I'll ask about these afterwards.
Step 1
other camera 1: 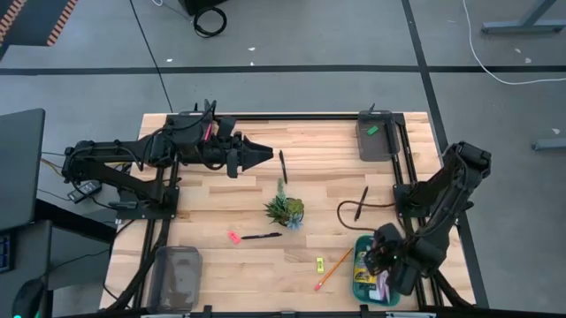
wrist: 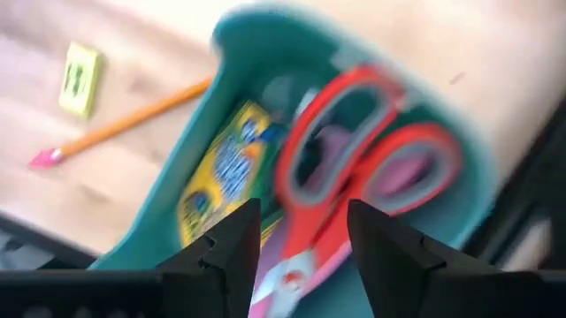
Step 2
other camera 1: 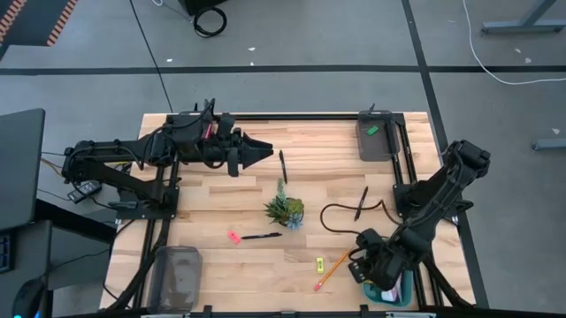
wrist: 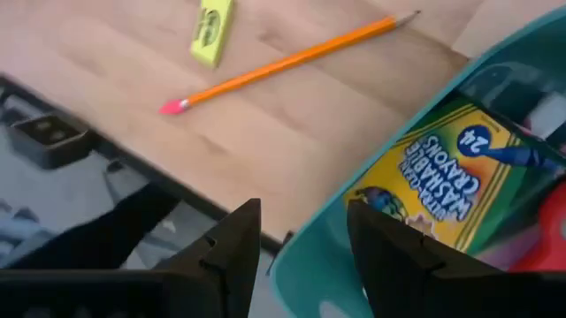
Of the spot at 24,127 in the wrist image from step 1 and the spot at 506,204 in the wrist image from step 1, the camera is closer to the spot at 506,204 in the wrist image from step 1.
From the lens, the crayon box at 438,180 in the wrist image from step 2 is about 0.145 m away.
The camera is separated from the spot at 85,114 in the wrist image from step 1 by 0.218 m.
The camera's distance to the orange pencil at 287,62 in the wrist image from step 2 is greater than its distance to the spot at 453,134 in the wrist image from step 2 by 0.051 m.
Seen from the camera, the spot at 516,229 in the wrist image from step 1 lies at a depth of 0.199 m.
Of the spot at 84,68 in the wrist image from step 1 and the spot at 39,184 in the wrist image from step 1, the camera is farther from the spot at 39,184 in the wrist image from step 1.
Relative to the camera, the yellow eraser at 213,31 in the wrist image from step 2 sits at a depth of 0.203 m.
